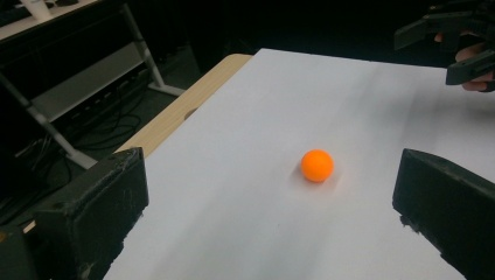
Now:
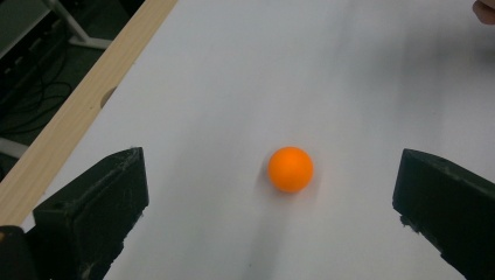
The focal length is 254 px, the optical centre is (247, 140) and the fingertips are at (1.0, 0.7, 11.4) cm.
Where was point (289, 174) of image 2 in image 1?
[315, 168]
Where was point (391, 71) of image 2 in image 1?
[400, 114]
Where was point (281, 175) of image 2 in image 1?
[310, 168]
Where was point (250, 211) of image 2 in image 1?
[283, 195]
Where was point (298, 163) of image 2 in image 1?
[322, 161]
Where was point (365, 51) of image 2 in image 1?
[382, 101]
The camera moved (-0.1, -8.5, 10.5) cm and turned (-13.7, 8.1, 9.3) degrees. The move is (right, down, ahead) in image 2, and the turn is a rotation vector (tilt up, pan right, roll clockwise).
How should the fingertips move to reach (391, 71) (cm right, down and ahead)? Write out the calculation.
Same point in image 1: (400, 114)
Lens distortion: small
Without the rotation = (400, 114) rotated by (13.7, -8.1, -9.3) degrees = (352, 32)
Shift in x = 352 − 391 = -39 px
Pixels from centre = 352 − 247 = 105 px
Depth = (focal length × move right − pixels from centre × move ahead) ÷ shift = (254 × (-0.1) − 105 × 10.5) ÷ (-39) = (-25.4 − 1102.5) ÷ (-39) = -1127.9 ÷ (-39) = 28.9 cm
Right of the camera ≈ 16.5 cm
Down from the camera ≈ -7.9 cm
From the fingertips = (right, down, depth) − fingertips = (16.5, -7.9, 28.9) − (1.0, 0.7, 11.4) = (15.5, -8.6, 17.5) cm
Between the fingers? no
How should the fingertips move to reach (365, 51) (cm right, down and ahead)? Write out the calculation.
Same point in image 1: (382, 101)
Lens distortion: small
Without the rotation = (382, 101) rotated by (13.7, -8.1, -9.3) degrees = (334, 21)
Shift in x = 334 − 365 = -31 px
Pixels from centre = 334 − 247 = 87 px
Depth = (focal length × move right − pixels from centre × move ahead) ÷ shift = (254 × (-0.1) − 87 × 10.5) ÷ (-31) = (-25.4 − 913.5) ÷ (-31) = -938.9 ÷ (-31) = 30.3 cm
Right of the camera = (x − centre x) × depth ÷ focal length = (365 − 247) × 30.3 ÷ 254 = 14.1 cm
Down from the camera = (y − centre y) × depth ÷ focal length = (51 − 140) × 30.3 ÷ 254 = -10.6 cm
From the fingertips = (right, down, depth) − fingertips = (14.1, -10.6, 30.3) − (1.0, 0.7, 11.4) = (13.1, -11.3, 18.9) cm
Between the fingers? no
